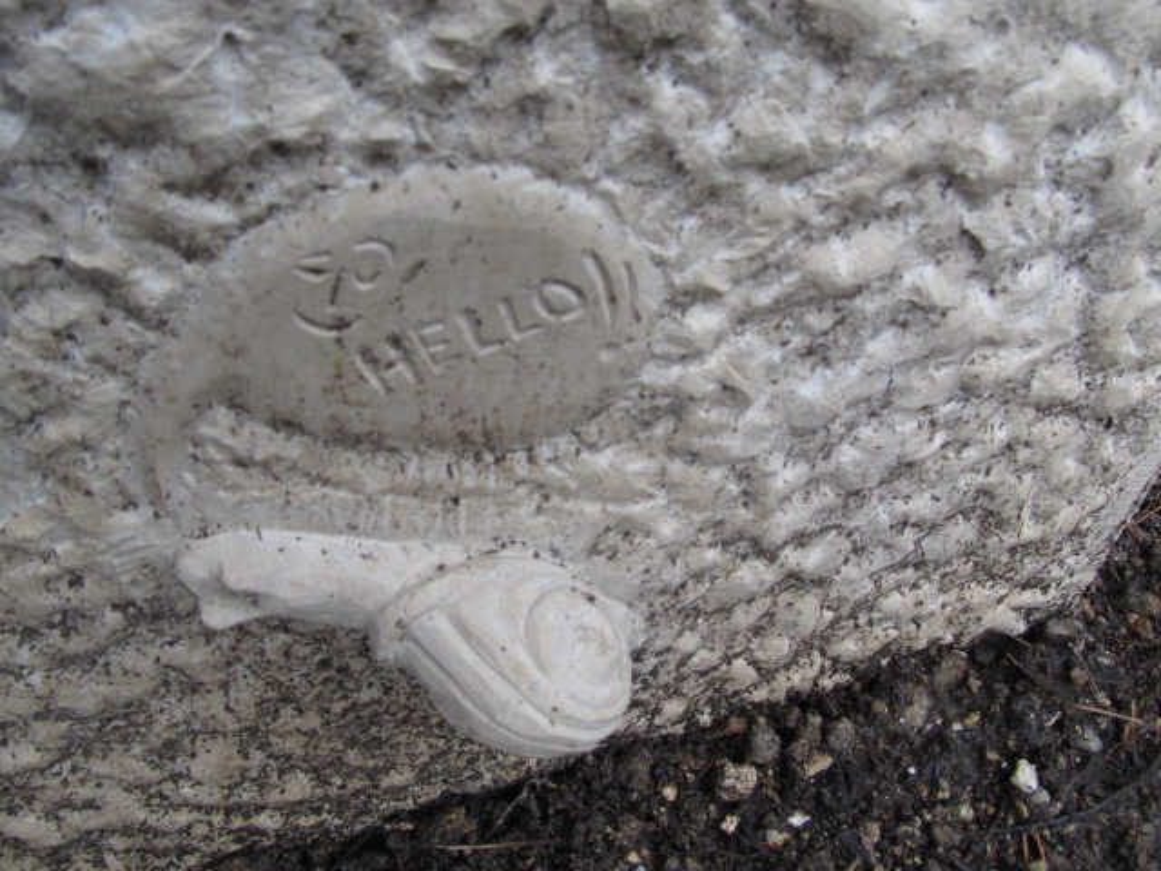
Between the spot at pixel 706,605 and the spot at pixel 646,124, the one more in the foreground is the spot at pixel 646,124.
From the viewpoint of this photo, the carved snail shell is 0.390 m away.
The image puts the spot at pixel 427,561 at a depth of 0.404 m.
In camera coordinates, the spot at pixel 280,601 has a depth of 0.398 m.
